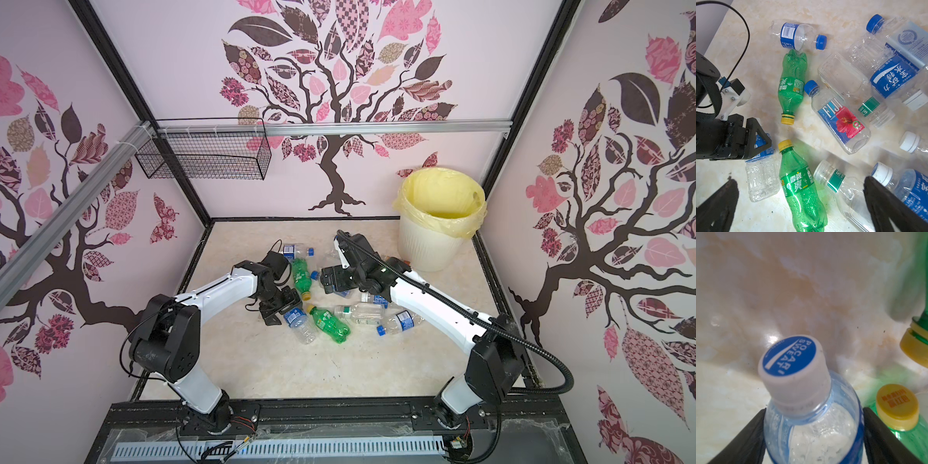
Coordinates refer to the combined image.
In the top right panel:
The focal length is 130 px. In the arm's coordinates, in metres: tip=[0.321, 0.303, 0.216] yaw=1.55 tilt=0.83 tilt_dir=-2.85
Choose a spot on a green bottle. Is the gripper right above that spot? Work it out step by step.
Green bottle: at (800, 192)
Going straight down, the gripper lands at: (827, 165)
Error right in the image ≈ -0.045 m
Error up in the image ≈ -0.040 m
Image right, in the arm's axes = (cos(yaw), sin(yaw)) = (cos(1.55), sin(1.55)) = (0.021, 1.000)
Image up, in the arm's axes = (-sin(yaw), cos(yaw)) = (-1.000, 0.021)
Move = error right · image right + error up · image up = -0.045 · (0.021, 1.000) + (-0.040) · (-1.000, 0.021) = (0.039, -0.046) m
New position = tip + move = (0.321, 0.303) + (0.039, -0.046) = (0.360, 0.257) m
Distance to move = √(0.039² + (-0.046)²) = 0.060 m
Lined up (within 0.02 m)? 0.060 ≥ 0.02, so no
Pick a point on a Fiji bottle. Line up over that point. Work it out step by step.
Fiji bottle: at (839, 121)
Going straight down, the gripper lands at: (827, 165)
Error right in the image ≈ 0.029 m
Error up in the image ≈ 0.076 m
Image right, in the arm's axes = (cos(yaw), sin(yaw)) = (cos(1.55), sin(1.55)) = (0.021, 1.000)
Image up, in the arm's axes = (-sin(yaw), cos(yaw)) = (-1.000, 0.021)
Move = error right · image right + error up · image up = 0.029 · (0.021, 1.000) + 0.076 · (-1.000, 0.021) = (-0.075, 0.031) m
New position = tip + move = (0.321, 0.303) + (-0.075, 0.031) = (0.246, 0.334) m
Distance to move = √((-0.075)² + 0.031²) = 0.081 m
Already lined up (within 0.02 m)? 0.081 ≥ 0.02, so no
